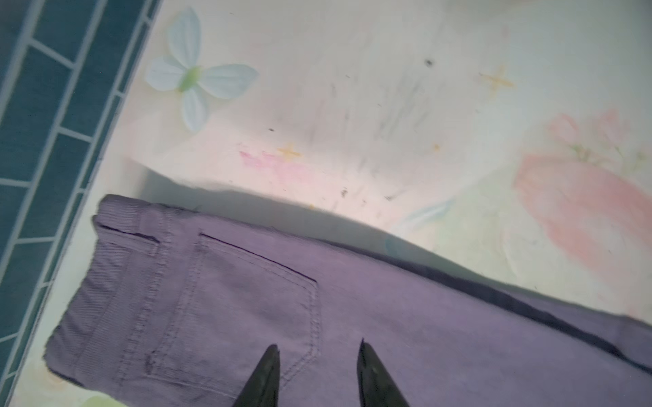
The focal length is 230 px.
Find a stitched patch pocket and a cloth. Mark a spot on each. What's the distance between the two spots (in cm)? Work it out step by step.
Stitched patch pocket: at (248, 301), depth: about 21.8 cm
Cloth: at (200, 287), depth: about 21.7 cm
Difference across the image: about 4.7 cm
Depth difference = 21.8 - 21.7 = 0.1 cm
Total distance = sqrt(difference across the image^2 + depth difference^2) = sqrt(4.7^2 + 0.1^2) = 4.7 cm
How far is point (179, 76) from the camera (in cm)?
23.1
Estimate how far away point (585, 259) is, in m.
0.198
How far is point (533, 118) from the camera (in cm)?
20.1
